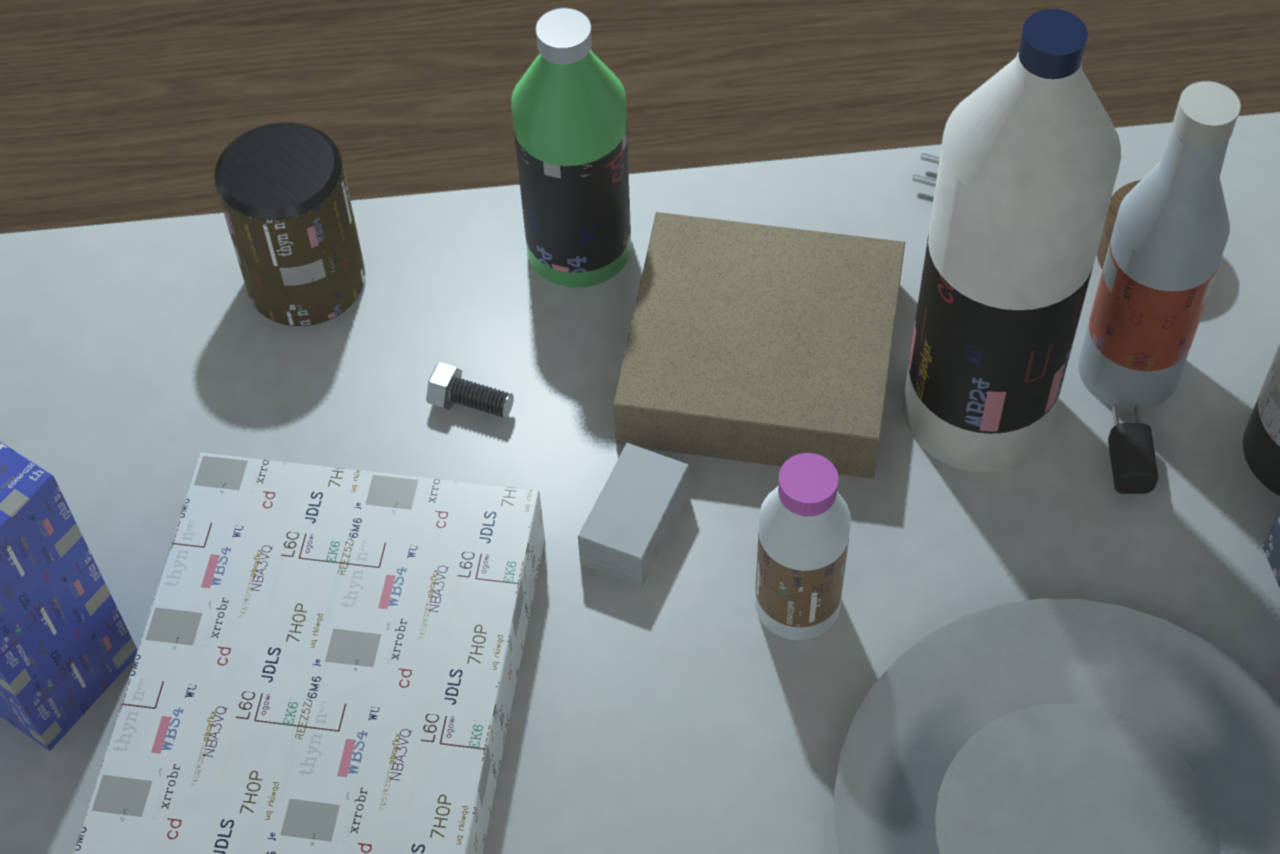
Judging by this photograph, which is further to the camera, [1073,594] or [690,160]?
[690,160]

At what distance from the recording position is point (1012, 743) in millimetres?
1081

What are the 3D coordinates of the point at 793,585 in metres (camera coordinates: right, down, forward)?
(0.081, 0.084, 1.073)

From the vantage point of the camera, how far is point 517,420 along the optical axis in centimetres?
120.9

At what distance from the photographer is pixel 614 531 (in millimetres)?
1127

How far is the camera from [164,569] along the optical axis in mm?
1097

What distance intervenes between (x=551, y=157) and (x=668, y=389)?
14.9 cm

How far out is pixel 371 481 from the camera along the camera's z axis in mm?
1125

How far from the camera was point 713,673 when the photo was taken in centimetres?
111.3

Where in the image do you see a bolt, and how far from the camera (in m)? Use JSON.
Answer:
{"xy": [465, 392], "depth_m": 1.197}

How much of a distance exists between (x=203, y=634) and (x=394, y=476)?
0.136 m

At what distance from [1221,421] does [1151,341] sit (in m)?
0.087

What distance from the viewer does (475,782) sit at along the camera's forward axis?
1024mm

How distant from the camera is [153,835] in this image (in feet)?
3.318

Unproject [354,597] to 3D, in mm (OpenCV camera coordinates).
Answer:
(-152, 91, 1084)

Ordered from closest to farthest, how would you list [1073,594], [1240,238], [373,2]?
1. [1073,594]
2. [1240,238]
3. [373,2]

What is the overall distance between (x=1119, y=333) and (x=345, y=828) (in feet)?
1.666

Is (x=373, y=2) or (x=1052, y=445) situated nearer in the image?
(x=1052, y=445)
